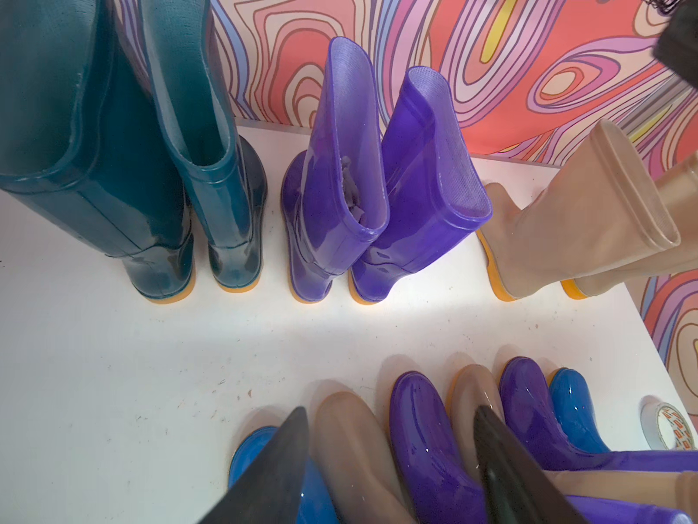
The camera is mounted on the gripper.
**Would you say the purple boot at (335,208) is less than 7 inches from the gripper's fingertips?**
Yes.

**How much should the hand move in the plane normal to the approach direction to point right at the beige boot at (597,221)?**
The sideways and vertical offset from the gripper's axis to the beige boot at (597,221) is 25.6 centimeters to the right and 3.8 centimeters down.

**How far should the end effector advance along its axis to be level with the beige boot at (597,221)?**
28.0 centimeters forward.

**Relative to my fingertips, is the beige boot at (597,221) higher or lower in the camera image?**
In the camera image, the beige boot at (597,221) appears higher than the fingertips.

